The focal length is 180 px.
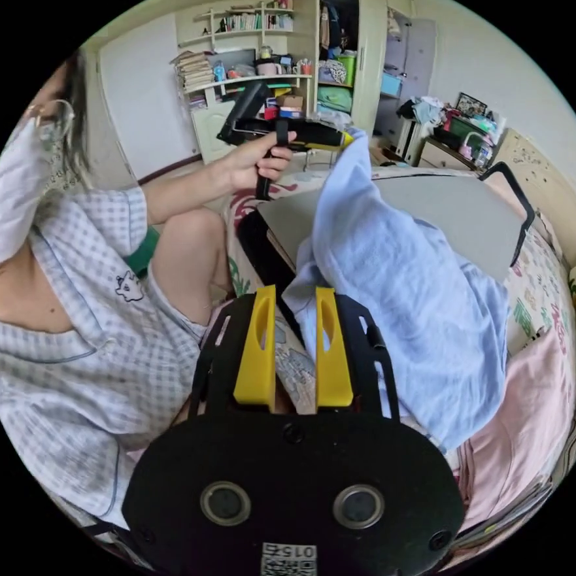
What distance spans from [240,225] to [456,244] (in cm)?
47.7

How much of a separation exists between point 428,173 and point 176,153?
8.725 feet

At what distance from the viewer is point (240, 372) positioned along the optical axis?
0.067m

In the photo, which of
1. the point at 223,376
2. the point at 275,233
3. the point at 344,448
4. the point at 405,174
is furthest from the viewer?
the point at 405,174

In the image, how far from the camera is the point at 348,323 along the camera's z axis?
0.087m

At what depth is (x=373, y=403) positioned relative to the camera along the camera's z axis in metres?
0.054

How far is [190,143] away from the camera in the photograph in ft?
5.614

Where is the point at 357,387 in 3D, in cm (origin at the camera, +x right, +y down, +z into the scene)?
(2.6, 3.7, 6.0)

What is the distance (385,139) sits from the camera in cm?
184.2

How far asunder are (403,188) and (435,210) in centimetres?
11.1

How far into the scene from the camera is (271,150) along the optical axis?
22.6 cm

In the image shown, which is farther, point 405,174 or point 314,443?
point 405,174

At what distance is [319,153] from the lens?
1.761 metres

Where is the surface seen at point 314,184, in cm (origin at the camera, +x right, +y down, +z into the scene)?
(6.1, -24.7, 39.6)

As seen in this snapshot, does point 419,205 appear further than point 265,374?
Yes

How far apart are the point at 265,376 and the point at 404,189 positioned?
1.865ft

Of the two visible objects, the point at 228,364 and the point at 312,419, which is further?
the point at 228,364

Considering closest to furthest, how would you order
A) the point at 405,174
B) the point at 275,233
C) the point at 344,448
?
the point at 344,448 → the point at 275,233 → the point at 405,174

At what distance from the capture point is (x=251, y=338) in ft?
0.268

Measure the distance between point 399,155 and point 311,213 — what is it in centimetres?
208.7

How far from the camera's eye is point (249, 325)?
0.292ft

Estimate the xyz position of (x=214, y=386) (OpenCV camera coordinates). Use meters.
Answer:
(-0.029, 0.038, 0.062)

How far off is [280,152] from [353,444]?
0.994 ft
